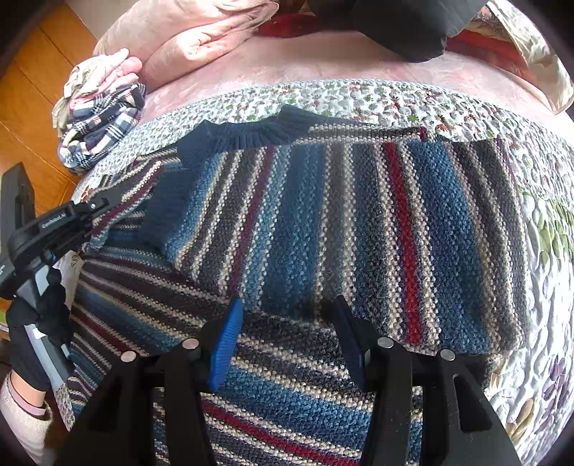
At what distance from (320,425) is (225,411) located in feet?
0.231

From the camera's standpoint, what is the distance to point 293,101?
0.247 m

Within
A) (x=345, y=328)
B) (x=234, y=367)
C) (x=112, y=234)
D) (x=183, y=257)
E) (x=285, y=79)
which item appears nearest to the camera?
(x=345, y=328)

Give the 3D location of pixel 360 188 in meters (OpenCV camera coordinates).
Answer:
(0.052, -0.040, 0.148)

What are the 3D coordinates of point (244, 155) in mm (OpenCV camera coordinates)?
(-40, -85, 196)

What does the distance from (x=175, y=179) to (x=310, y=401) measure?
0.810ft

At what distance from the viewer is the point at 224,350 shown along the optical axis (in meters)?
0.081

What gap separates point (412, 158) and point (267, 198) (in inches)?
4.70

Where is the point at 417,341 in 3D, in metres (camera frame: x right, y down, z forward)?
(0.074, 0.055, 0.100)

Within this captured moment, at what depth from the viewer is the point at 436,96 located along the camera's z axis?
7.14 inches

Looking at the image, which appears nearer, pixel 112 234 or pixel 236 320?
pixel 236 320

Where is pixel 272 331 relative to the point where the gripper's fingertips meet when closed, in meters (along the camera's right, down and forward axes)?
(-0.011, 0.022, 0.011)

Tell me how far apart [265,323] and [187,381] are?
3.60 inches

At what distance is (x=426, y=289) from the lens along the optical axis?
0.109 meters

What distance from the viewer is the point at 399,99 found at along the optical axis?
0.655 ft

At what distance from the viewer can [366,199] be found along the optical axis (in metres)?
0.143

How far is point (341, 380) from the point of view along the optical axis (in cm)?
11.4

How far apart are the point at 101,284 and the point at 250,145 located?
262 millimetres

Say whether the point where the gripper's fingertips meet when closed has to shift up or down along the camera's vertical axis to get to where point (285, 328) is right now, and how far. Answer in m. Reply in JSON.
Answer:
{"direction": "down", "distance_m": 0.020}

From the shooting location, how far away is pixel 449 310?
0.321ft

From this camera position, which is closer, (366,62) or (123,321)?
(123,321)

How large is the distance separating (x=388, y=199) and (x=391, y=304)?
0.231 feet

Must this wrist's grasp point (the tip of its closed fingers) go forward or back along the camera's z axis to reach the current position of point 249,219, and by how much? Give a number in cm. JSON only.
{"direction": "forward", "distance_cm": 3.9}

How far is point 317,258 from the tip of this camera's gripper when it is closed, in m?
0.035

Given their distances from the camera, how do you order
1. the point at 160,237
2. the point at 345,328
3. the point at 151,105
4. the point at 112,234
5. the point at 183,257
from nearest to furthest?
1. the point at 345,328
2. the point at 183,257
3. the point at 160,237
4. the point at 112,234
5. the point at 151,105

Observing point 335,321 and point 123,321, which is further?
point 123,321

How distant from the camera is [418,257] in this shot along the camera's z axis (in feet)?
0.384
